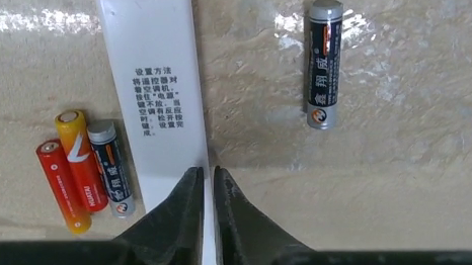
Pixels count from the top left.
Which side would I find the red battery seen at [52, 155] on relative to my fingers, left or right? Left
